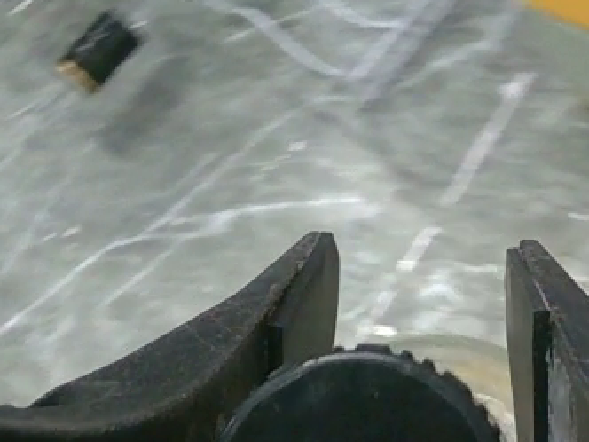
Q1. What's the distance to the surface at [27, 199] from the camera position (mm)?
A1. approx. 520 millimetres

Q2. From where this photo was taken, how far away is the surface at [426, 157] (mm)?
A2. approx. 444 millimetres

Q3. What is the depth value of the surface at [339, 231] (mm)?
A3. approx. 443 millimetres

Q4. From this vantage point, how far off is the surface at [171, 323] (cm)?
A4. approx. 45.4 centimetres

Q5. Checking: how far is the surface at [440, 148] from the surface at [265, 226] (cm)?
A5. approx. 11.1 centimetres

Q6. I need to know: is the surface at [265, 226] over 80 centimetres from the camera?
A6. no

